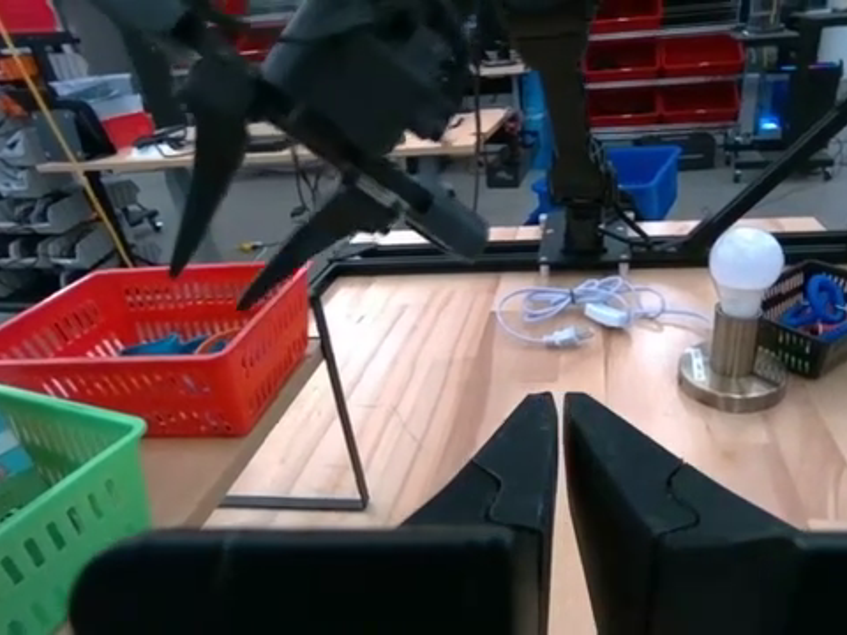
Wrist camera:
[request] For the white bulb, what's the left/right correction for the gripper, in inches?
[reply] right 7.2 in
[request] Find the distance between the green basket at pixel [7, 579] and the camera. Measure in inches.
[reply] about 7.5 in
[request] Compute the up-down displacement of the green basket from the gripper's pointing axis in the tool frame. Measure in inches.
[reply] down 3.5 in
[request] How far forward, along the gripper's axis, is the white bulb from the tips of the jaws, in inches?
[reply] about 14.4 in
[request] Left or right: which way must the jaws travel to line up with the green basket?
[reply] left
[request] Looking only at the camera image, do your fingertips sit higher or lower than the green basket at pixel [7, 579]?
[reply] higher
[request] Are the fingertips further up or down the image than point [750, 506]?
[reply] up
